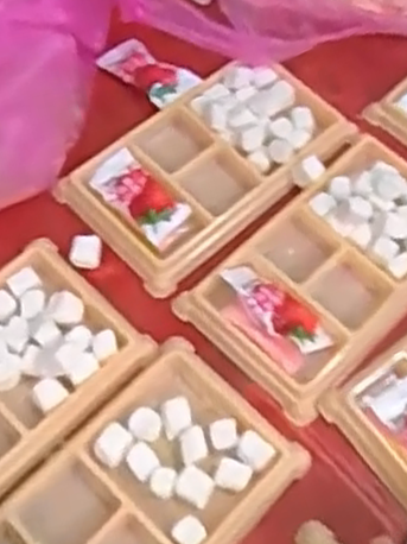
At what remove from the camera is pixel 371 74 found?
47.8 cm

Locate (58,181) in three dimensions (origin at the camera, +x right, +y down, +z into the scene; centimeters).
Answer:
(-7.0, -4.5, 43.6)

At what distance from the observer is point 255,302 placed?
1.312 feet

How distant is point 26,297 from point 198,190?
9.7cm

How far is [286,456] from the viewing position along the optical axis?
1.212 ft

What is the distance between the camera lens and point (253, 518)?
0.367 meters

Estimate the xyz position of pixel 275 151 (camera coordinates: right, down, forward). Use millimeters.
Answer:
(36, -61, 437)

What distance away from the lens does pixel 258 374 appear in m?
0.396

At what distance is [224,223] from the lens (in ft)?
1.387

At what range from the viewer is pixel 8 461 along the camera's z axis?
0.373 m

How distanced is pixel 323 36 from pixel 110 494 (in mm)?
255

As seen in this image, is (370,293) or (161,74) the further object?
(161,74)

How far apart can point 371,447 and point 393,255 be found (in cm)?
9.0

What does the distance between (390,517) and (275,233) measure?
0.138 metres

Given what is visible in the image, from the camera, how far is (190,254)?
41.7 centimetres

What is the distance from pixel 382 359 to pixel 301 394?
0.136 feet

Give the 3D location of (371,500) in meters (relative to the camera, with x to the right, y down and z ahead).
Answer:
(0.070, 0.093, 0.371)

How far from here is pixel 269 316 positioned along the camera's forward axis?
0.395 meters

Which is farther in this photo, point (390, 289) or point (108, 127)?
point (108, 127)

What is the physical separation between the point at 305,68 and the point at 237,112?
0.177ft

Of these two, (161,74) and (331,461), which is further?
(161,74)
